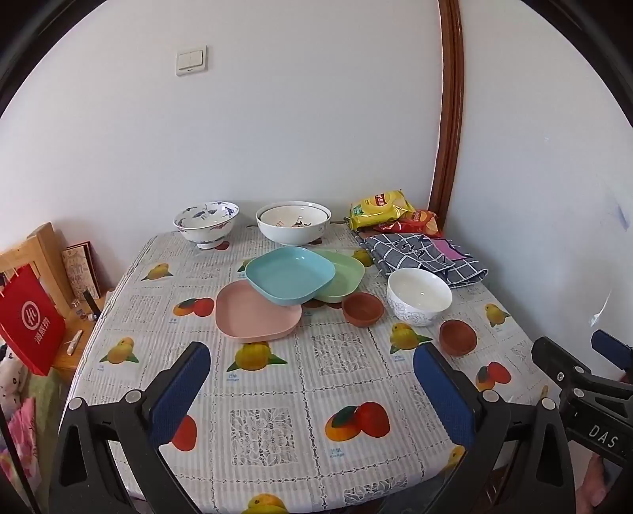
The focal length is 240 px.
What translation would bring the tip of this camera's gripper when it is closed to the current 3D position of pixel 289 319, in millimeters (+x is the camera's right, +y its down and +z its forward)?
(-38, 36, 260)

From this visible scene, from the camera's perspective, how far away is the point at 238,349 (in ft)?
1.152

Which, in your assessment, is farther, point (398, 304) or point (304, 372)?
point (398, 304)

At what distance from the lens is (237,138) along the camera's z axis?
0.581m

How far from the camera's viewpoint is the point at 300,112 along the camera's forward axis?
0.572 meters

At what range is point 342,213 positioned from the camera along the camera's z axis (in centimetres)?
77.1

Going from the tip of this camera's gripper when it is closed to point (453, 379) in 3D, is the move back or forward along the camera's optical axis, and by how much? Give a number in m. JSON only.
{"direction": "back", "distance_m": 0.055}

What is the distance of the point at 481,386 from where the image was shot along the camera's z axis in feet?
0.944

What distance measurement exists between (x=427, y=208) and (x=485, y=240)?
0.278m

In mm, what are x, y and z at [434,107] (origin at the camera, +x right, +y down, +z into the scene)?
(413, -567, 599)

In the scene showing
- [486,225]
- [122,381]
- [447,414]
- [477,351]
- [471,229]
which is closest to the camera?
[447,414]

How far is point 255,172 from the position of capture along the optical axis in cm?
64.8

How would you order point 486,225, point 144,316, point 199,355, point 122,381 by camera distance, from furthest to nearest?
point 486,225, point 144,316, point 122,381, point 199,355

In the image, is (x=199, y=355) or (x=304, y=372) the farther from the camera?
(x=304, y=372)

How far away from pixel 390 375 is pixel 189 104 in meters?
0.782

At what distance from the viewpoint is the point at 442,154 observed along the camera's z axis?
679 millimetres

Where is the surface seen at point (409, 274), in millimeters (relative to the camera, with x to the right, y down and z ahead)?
(186, -3, 442)

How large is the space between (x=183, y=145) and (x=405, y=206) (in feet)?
2.131

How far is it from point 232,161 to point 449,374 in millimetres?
706

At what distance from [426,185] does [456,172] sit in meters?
0.128

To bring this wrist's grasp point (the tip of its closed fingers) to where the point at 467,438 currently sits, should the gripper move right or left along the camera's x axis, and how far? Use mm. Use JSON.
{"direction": "right", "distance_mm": 52}

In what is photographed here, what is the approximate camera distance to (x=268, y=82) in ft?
1.644

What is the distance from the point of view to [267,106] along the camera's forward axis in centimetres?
54.3

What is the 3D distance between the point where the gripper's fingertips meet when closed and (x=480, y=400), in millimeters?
91

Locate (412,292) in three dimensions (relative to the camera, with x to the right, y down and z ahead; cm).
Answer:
(18.9, 3.3, 43.6)

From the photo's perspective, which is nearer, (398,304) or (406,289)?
(398,304)

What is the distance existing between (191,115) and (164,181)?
21.1cm
